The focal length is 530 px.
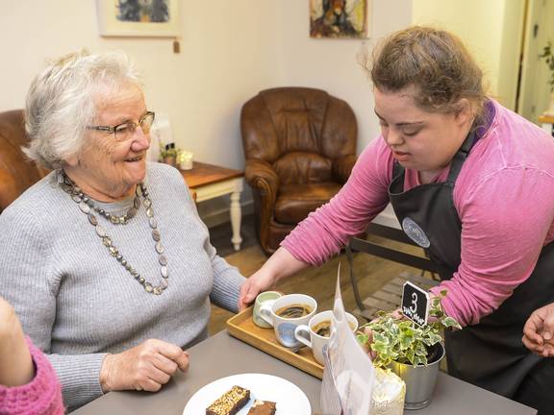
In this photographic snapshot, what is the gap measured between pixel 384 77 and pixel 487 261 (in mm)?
428

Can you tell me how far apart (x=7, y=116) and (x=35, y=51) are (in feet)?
1.92

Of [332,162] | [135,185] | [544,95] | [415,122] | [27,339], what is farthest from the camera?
[544,95]

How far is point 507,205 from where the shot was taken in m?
1.04

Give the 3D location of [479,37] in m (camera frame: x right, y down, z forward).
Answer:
(1.78, -1.49, 4.67)

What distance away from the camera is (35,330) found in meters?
1.19

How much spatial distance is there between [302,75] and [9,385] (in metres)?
4.19

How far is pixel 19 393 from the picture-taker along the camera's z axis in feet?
2.23

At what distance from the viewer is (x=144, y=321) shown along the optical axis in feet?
4.27

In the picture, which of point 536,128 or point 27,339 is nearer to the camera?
point 27,339

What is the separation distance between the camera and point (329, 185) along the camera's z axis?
153 inches

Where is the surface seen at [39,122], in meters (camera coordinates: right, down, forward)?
(-0.57, -0.21, 1.29)

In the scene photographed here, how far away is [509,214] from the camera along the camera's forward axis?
3.41 feet

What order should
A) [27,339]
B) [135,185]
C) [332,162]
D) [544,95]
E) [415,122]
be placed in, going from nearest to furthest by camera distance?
[27,339] < [415,122] < [135,185] < [332,162] < [544,95]

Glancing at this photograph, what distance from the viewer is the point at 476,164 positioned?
1110 millimetres

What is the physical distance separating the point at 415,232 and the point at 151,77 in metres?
2.96

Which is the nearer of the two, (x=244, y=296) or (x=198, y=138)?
(x=244, y=296)

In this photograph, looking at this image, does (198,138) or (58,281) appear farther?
(198,138)

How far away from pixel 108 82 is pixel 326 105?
3125 mm

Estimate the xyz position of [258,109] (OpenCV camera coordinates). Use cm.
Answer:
(-15, -78, 422)

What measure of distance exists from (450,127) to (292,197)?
259cm

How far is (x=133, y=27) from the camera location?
11.9 ft

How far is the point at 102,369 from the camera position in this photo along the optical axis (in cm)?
115
